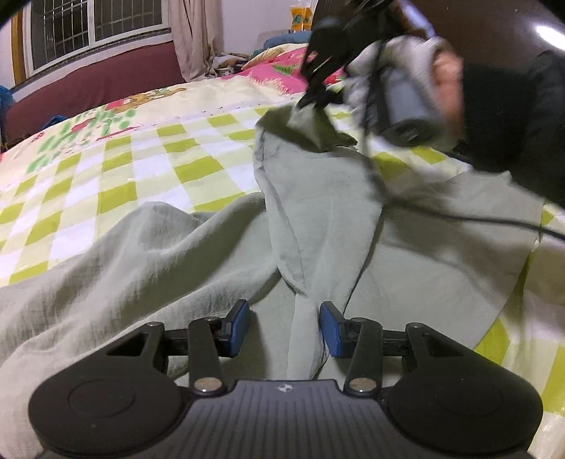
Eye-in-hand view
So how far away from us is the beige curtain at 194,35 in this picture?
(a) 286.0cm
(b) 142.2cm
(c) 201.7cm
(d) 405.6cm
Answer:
(b) 142.2cm
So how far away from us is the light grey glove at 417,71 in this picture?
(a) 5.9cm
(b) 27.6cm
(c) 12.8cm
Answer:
(c) 12.8cm
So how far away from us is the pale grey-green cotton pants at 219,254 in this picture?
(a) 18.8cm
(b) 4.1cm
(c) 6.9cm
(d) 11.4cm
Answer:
(a) 18.8cm
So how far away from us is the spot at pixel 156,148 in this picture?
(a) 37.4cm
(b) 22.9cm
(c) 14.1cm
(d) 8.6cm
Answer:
(a) 37.4cm
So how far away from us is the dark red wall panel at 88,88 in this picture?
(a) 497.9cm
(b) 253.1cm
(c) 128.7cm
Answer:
(c) 128.7cm
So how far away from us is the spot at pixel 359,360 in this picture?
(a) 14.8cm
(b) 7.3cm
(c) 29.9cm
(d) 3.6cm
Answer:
(b) 7.3cm
